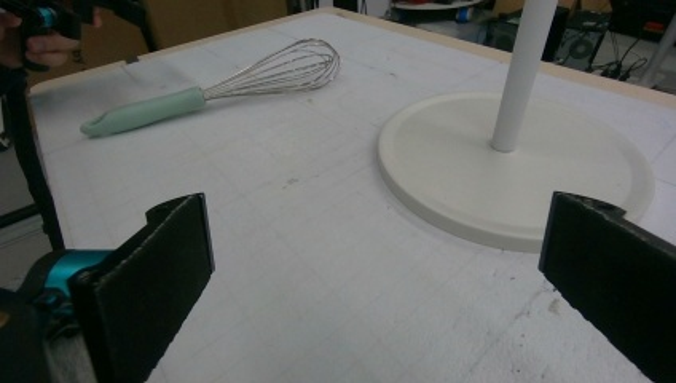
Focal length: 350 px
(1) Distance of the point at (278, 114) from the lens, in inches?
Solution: about 14.9 in
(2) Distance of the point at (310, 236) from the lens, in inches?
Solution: about 9.5 in
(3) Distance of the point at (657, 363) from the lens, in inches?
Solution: about 2.6 in
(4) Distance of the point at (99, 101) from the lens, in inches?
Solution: about 17.1 in
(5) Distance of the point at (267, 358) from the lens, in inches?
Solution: about 7.1 in
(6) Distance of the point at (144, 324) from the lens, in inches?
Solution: about 2.5 in
